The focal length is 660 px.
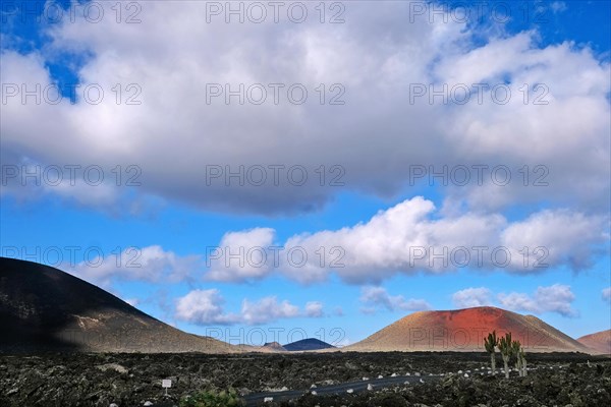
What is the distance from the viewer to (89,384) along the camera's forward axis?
45.2 m

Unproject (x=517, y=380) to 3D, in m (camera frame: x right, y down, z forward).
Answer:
(14.66, 12.20, 45.81)

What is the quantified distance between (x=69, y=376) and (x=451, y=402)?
31340mm

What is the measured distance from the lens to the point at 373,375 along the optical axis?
61.5 meters

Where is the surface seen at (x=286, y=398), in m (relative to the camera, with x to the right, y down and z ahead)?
(-1.07, 11.03, 37.53)

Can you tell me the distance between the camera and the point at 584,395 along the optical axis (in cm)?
3597

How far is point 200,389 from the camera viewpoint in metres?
45.0

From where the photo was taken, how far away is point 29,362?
66438 mm

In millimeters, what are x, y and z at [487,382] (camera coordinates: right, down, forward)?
(12365, 12157, 45125)

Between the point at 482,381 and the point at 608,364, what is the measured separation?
73.5 feet

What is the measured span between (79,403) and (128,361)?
3651cm

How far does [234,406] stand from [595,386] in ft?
87.1

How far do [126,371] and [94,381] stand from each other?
1012 centimetres

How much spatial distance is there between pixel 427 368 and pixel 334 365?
10.4 meters

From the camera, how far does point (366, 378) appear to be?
194 feet

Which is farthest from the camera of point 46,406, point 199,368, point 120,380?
point 199,368

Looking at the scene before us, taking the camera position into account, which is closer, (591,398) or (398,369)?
(591,398)

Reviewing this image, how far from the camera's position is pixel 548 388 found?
39.1 m

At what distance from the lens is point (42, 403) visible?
4041 centimetres

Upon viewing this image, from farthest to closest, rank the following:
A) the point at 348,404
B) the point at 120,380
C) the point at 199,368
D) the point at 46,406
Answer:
the point at 199,368
the point at 120,380
the point at 46,406
the point at 348,404

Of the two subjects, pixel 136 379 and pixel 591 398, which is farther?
pixel 136 379

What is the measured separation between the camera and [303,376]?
195ft
